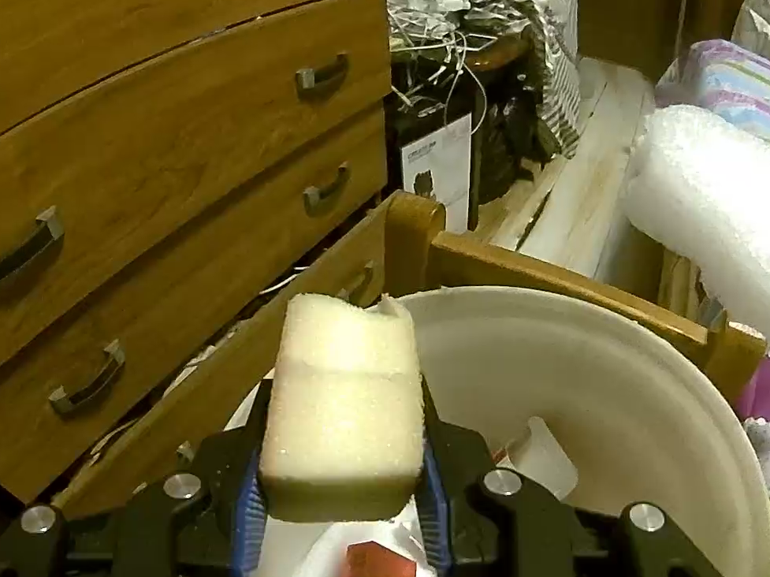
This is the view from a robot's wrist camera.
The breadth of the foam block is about 0.03m.
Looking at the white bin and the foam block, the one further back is the white bin.
